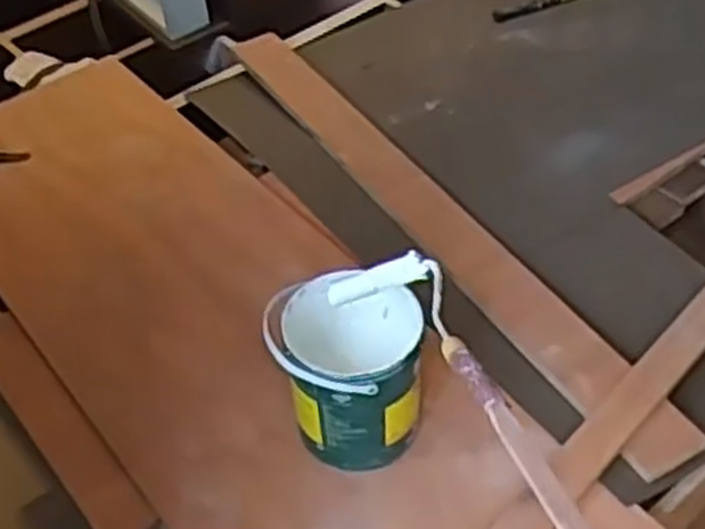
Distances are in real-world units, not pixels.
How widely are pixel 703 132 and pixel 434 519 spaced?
3.015 ft

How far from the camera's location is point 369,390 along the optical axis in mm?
1117

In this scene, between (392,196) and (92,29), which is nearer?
(392,196)

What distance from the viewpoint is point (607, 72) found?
1.836 meters

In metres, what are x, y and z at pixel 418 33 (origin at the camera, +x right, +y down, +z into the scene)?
(0.139, -0.483, 2.024)

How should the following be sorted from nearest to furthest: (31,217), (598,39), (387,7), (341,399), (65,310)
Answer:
(341,399), (65,310), (31,217), (598,39), (387,7)

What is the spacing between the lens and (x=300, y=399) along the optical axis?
47.34 inches

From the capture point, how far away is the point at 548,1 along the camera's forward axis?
2.014m

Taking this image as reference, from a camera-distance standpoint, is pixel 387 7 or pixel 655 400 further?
pixel 387 7

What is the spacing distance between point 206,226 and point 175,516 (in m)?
0.481

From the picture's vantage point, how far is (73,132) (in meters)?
1.735

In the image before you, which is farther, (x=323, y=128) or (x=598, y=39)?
(x=598, y=39)

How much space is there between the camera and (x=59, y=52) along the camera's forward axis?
2.118 m

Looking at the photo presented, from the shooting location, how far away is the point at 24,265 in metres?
1.496

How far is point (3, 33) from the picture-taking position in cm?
208.0

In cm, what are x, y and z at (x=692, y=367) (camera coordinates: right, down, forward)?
(45.5, 13.8, 130.7)

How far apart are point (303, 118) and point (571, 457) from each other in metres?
0.796

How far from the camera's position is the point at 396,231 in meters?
1.566

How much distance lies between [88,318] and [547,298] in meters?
0.669

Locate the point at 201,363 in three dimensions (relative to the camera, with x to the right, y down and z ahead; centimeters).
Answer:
(-21.0, 13.7, 133.1)

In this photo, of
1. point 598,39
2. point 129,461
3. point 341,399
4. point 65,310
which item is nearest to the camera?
point 341,399

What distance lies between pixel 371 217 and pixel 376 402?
1.702ft

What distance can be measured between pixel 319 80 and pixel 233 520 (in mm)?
905
